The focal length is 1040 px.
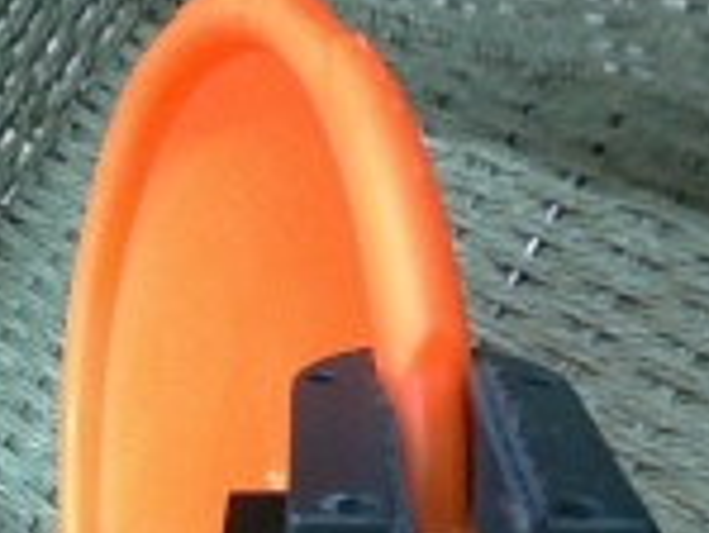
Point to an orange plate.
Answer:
(230,378)

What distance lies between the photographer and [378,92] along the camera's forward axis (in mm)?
132

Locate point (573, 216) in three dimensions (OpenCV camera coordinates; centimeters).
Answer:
(5.9, -1.3, 28.3)

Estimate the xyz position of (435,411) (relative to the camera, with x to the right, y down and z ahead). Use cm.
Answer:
(0.7, 1.4, 9.6)

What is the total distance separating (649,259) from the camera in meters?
0.269

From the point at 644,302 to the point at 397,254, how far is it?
0.561 ft

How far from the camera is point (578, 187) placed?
285 mm

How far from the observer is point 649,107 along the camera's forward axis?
286 mm

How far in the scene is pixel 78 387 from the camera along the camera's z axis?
0.804ft

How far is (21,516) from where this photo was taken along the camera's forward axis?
314mm

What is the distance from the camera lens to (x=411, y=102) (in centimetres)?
32.0

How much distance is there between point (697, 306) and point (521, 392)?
7.00 inches

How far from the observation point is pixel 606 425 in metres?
0.255
